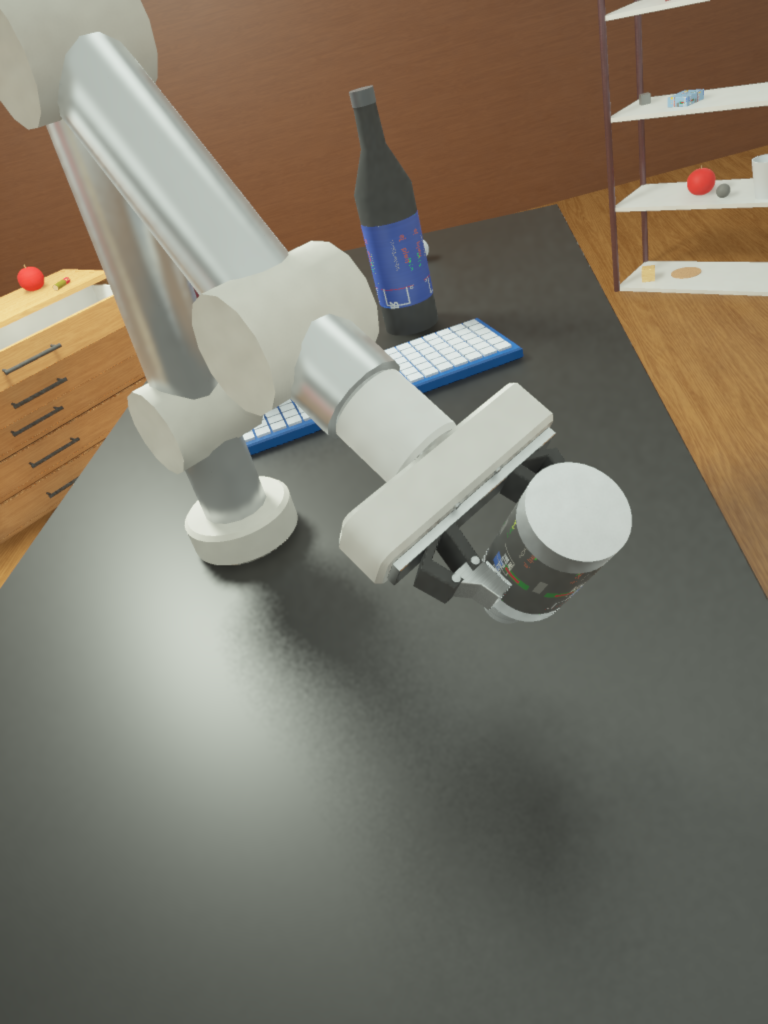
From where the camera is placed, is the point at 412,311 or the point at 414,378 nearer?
the point at 414,378

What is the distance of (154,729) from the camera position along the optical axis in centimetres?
54.8

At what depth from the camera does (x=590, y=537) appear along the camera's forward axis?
355mm

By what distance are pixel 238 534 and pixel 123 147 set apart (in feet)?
1.07

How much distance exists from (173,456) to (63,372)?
1.64 meters

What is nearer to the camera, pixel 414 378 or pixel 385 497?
pixel 385 497

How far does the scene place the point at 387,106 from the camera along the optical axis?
3391mm

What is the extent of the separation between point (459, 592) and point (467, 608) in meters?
0.17

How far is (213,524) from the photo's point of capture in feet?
2.27

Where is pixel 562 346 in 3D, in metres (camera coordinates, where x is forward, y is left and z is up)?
(0.906, -0.214, 0.198)

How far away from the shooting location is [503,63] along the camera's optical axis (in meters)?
3.35

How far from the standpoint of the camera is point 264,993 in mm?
382

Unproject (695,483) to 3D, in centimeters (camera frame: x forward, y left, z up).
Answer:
(63.6, -26.2, 2.4)

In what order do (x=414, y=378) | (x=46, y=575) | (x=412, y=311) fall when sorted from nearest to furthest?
(x=46, y=575) < (x=414, y=378) < (x=412, y=311)

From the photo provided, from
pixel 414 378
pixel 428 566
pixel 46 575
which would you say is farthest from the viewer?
pixel 414 378

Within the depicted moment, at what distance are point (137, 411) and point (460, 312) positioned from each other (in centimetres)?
57.1

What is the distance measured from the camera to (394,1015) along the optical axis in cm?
36.0

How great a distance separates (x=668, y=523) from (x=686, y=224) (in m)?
2.86

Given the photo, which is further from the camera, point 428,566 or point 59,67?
point 59,67

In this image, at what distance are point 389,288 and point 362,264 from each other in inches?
15.21

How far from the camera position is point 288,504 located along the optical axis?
0.70 m

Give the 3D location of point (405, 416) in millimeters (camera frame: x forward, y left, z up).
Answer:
(419, -12, 53)

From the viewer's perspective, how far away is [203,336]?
1.509 ft
